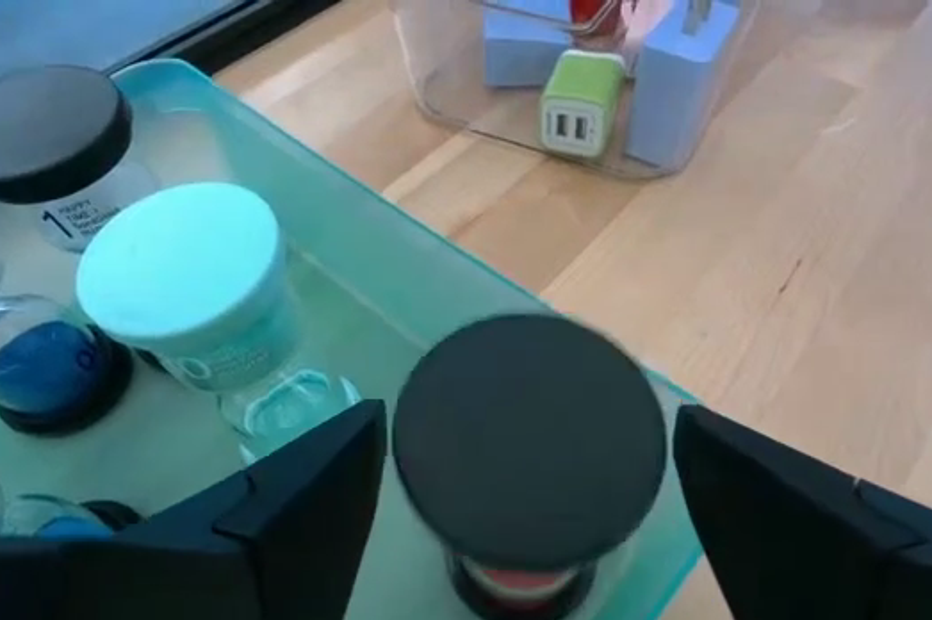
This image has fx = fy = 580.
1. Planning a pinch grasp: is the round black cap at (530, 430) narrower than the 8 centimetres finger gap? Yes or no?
Yes.
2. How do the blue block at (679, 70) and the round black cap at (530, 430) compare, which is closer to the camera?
That would be the round black cap.
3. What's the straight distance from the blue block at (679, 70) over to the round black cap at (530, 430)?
roughly 19.7 centimetres
